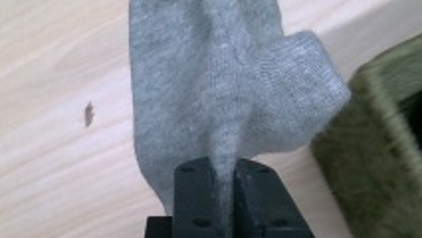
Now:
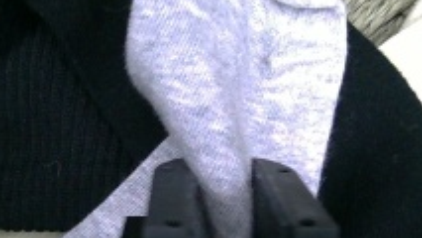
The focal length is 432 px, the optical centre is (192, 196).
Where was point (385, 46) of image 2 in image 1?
out of view
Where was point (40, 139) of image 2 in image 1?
out of view
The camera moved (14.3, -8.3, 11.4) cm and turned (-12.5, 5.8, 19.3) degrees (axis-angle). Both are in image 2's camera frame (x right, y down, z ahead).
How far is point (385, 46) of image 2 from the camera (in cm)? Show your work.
Match in image 1: out of view, so can't triangulate
Depth: about 12.8 cm
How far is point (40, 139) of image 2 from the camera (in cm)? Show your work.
Match in image 1: out of view, so can't triangulate
Depth: about 11.7 cm
